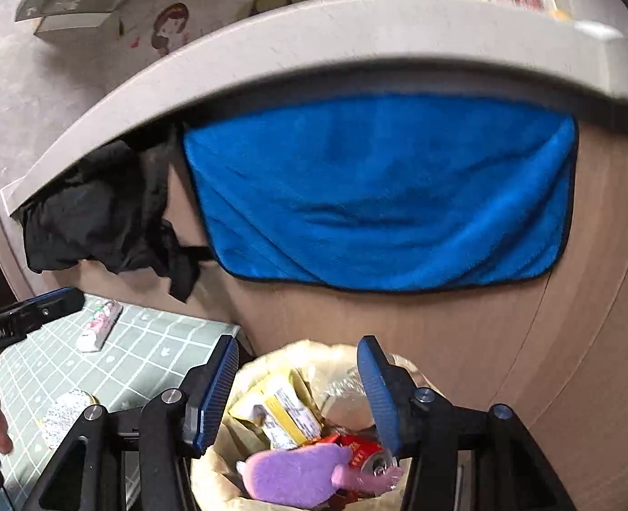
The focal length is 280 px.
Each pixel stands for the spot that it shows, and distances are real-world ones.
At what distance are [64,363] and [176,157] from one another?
406 mm

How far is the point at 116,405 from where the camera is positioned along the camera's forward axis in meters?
0.247

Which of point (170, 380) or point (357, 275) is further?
point (170, 380)

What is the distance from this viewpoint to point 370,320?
289mm

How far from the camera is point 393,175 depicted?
0.666 ft

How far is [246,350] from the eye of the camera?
0.369 meters

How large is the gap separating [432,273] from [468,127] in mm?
127

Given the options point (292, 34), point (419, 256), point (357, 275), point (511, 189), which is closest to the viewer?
point (292, 34)

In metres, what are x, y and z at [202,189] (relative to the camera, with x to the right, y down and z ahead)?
(-0.110, -0.066, 0.256)

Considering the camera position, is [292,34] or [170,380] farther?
[170,380]

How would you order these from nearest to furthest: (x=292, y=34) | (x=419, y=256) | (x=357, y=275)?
(x=292, y=34), (x=419, y=256), (x=357, y=275)

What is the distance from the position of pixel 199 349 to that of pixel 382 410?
1.006ft

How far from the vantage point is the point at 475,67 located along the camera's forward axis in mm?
144

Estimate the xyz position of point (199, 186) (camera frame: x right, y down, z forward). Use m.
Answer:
(-0.113, -0.069, 0.255)

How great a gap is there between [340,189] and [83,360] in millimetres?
464

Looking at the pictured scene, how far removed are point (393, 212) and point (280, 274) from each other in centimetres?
13.0

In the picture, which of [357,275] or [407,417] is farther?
[357,275]

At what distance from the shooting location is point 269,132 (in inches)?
8.46

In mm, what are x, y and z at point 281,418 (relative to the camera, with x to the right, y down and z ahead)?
(-30, 162, 245)

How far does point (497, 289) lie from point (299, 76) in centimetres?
25.8

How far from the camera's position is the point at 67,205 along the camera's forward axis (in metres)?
0.340

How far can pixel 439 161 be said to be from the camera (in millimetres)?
187

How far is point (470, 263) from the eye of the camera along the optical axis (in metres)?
0.213
